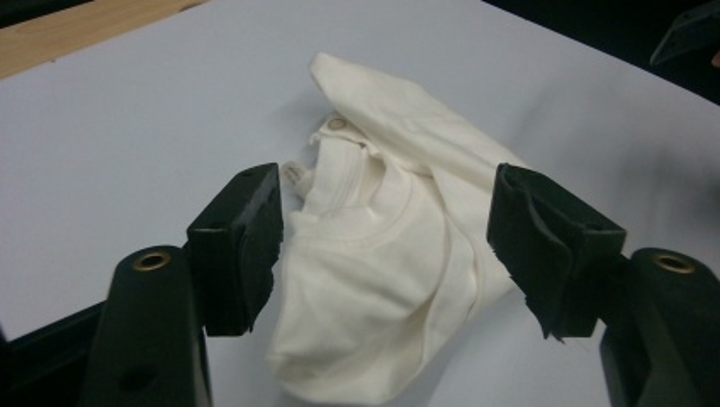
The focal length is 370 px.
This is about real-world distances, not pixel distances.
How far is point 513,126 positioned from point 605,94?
130mm

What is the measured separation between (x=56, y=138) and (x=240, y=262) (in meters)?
0.243

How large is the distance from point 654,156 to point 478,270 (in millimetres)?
241

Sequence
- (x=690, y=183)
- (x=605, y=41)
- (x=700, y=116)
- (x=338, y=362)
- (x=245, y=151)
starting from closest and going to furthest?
(x=338, y=362), (x=245, y=151), (x=690, y=183), (x=700, y=116), (x=605, y=41)

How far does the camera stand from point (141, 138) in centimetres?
24.6

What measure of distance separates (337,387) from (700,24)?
0.261 m

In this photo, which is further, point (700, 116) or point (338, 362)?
point (700, 116)

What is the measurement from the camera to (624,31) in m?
0.420

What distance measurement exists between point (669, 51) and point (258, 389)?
0.279m

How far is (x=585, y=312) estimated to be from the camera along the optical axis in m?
0.075

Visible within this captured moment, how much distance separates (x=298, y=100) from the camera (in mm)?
286

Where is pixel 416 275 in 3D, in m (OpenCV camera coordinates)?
(0.027, 0.034, 0.174)

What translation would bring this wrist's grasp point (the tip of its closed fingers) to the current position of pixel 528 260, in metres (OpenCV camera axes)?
(0.034, 0.018, -0.023)

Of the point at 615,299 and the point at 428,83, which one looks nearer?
the point at 615,299

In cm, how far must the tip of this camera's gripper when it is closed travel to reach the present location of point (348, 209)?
8.9

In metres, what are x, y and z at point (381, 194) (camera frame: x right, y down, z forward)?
(0.011, -0.005, 0.201)

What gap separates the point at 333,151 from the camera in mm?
224

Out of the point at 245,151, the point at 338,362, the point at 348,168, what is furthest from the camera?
the point at 245,151

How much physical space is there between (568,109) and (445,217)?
0.716ft

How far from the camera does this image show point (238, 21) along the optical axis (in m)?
0.347

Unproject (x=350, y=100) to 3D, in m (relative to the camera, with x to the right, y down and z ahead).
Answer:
(-0.006, -0.065, 0.233)

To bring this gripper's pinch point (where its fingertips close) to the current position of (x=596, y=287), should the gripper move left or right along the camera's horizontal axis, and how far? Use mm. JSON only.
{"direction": "right", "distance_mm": 43}

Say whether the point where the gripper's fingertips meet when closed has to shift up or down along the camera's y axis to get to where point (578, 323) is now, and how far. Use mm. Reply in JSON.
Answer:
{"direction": "down", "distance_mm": 29}

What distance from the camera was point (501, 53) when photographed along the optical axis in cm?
37.4

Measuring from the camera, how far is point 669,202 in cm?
27.8

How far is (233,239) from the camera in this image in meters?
0.073
